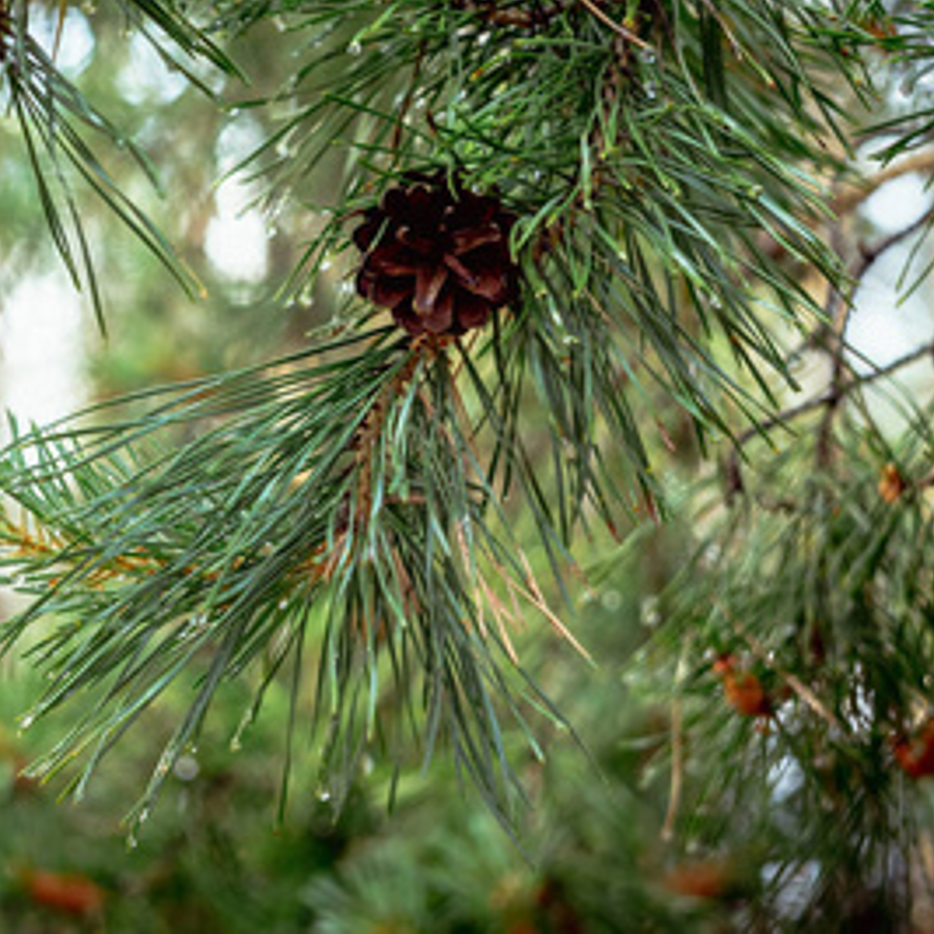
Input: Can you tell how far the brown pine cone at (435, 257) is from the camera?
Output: Around 18.5 inches
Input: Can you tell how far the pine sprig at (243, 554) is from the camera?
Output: Around 19.0 inches
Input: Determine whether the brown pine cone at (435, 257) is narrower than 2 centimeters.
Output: No
